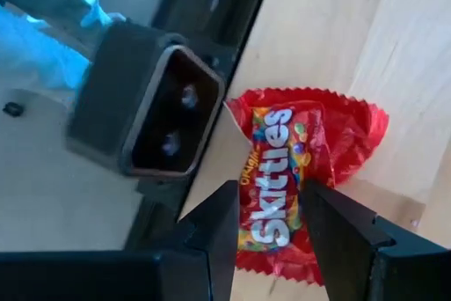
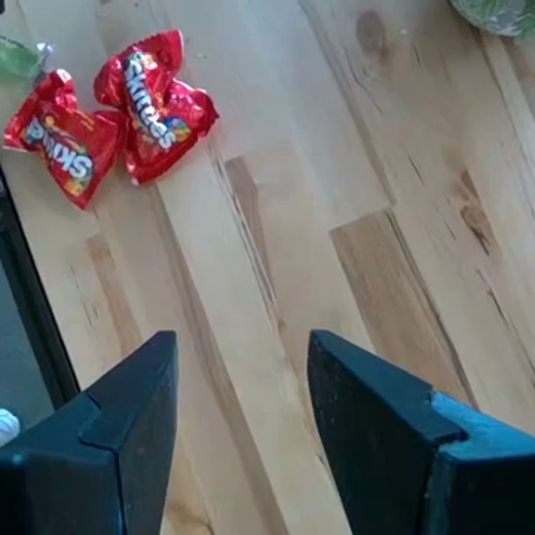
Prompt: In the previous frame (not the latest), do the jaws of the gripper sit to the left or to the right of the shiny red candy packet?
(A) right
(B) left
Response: (B)

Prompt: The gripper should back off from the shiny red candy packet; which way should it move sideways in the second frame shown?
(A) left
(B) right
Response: (B)

